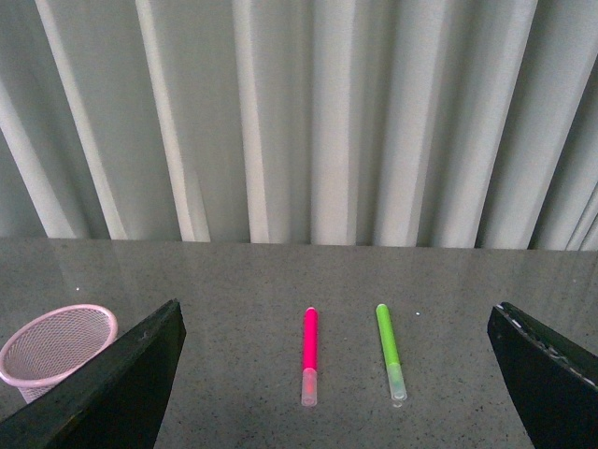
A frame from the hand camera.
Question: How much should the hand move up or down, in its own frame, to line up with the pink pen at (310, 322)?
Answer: down: 263 mm

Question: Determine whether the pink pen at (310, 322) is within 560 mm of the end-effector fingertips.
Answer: yes

